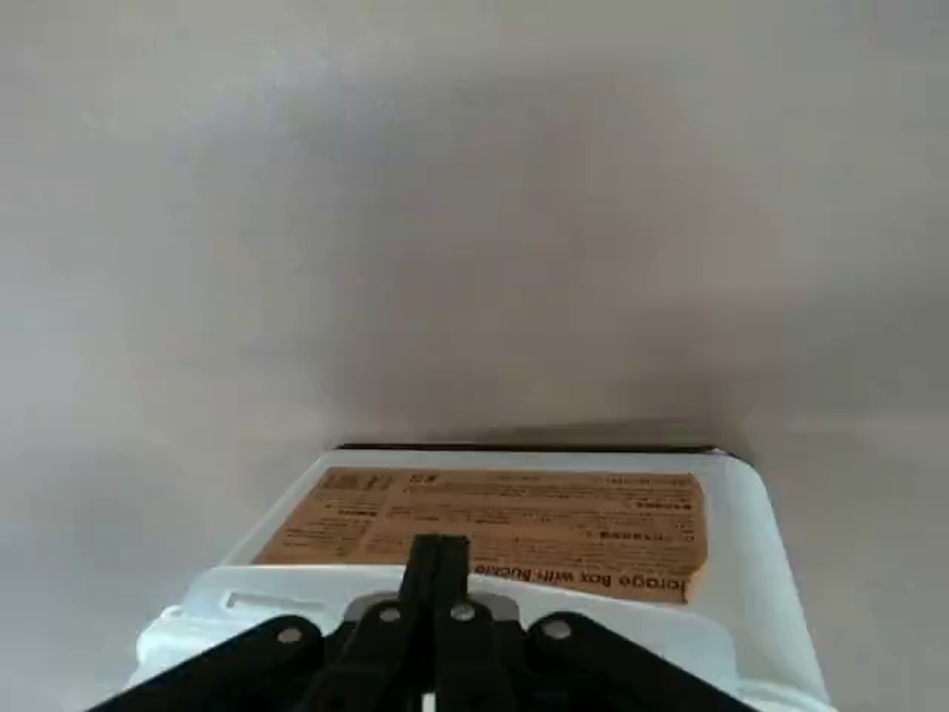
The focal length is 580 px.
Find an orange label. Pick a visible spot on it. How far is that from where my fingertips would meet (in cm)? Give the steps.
Where the fingertips would meet: at (444, 559), depth ≈ 15.6 cm
Orange label: at (620, 534), depth ≈ 19.1 cm
Forward = object depth - fingertip depth = 19.1 - 15.6 = 3.5 cm
Right of the fingertips ≈ 5.7 cm
Down from the fingertips ≈ 0.4 cm
Distance = √(forward² + right² + down²) = √(3.5² + 5.7² + 0.4²) = 6.7 cm
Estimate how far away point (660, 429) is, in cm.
23.0
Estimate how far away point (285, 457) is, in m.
0.295
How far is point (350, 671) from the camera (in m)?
0.085
